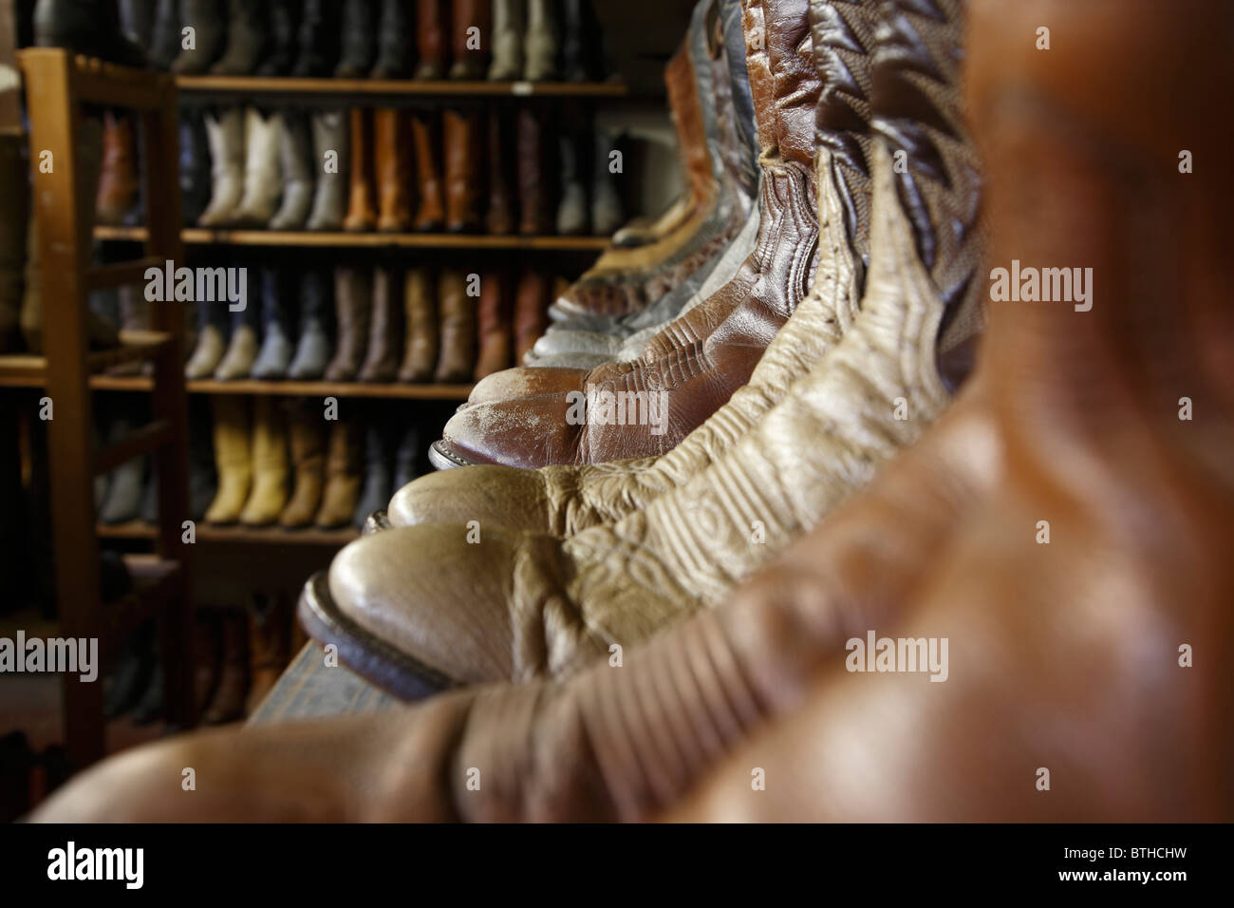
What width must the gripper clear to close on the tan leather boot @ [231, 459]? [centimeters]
9.6 centimeters
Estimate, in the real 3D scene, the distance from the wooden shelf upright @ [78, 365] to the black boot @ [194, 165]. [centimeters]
122.5 centimeters
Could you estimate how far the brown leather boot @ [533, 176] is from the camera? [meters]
4.634 meters
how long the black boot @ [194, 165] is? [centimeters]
29.3 centimeters
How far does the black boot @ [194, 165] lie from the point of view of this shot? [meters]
4.672 meters
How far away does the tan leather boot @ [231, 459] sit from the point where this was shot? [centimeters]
473.8 centimeters
